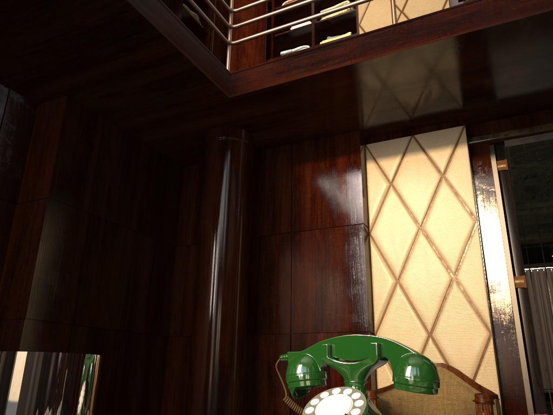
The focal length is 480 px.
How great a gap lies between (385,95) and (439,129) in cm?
49

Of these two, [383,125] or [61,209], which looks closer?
[61,209]

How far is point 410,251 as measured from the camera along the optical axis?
106 inches

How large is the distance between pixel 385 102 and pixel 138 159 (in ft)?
5.22

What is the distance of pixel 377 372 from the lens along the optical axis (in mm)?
2568

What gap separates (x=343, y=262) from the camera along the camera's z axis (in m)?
2.75

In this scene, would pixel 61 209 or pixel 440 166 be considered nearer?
pixel 61 209

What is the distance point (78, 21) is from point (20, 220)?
1.07 m

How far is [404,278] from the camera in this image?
8.72ft

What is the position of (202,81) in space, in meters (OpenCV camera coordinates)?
(-0.39, -0.66, 2.52)

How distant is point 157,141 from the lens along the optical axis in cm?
318

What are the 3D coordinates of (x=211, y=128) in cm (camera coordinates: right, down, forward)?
(-41, -49, 299)

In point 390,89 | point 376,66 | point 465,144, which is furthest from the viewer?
point 465,144

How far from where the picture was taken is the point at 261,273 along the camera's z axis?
2973mm

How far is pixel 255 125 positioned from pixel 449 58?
1.18 meters

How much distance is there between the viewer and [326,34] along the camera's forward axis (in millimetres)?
3833

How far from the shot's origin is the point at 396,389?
7.63 feet

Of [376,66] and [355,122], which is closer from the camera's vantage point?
[376,66]

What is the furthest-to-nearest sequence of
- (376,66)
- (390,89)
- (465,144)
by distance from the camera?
(465,144) > (390,89) > (376,66)

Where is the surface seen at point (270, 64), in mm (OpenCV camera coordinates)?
(-34, -777, 2605)

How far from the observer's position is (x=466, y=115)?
2.80m

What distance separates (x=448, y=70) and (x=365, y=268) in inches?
44.3

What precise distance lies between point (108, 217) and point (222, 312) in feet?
2.90
